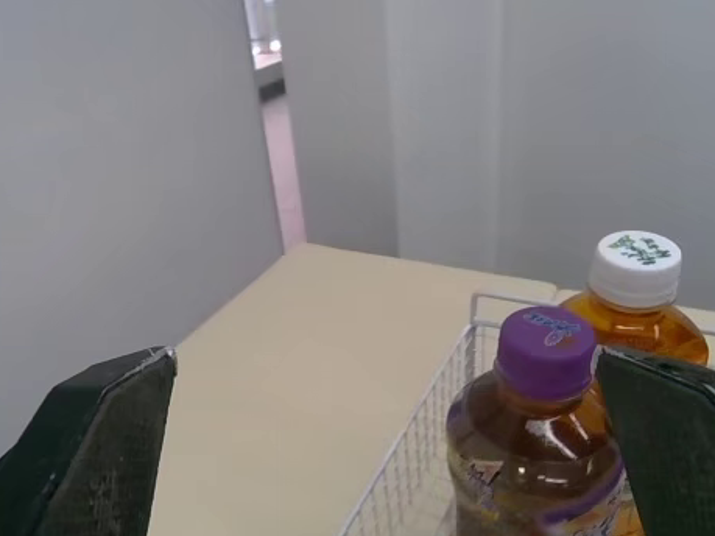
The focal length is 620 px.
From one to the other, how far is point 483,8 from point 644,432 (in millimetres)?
985

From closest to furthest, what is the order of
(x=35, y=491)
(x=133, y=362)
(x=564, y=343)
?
(x=35, y=491)
(x=133, y=362)
(x=564, y=343)

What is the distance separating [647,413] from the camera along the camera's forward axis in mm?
87

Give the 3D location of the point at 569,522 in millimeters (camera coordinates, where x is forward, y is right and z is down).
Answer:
(199, 70, 84)

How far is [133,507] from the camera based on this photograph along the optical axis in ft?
0.254

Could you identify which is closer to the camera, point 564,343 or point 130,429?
point 130,429

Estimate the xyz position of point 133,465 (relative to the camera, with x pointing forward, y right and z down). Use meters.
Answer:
(0.077, -0.029, 0.026)

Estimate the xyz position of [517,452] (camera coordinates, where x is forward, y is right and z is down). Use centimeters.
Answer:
(19.8, 5.2, 6.1)

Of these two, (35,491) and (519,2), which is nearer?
(35,491)

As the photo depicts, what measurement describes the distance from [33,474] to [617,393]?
3.29 inches

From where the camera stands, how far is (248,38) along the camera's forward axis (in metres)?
0.973

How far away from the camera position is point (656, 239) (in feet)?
0.766

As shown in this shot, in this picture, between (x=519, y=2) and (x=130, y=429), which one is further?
(x=519, y=2)

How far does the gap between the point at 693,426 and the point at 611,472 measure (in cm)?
13.6

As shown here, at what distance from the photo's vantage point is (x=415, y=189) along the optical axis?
95.1cm

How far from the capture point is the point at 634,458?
0.298ft

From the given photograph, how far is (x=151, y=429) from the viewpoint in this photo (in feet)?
0.281

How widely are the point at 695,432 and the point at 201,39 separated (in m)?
0.918

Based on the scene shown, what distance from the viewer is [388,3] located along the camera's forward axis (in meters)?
0.800

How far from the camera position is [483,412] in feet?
0.682

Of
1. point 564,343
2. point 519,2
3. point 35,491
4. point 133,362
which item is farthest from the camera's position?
point 519,2

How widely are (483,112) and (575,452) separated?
0.938 m

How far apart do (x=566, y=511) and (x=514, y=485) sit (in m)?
0.018
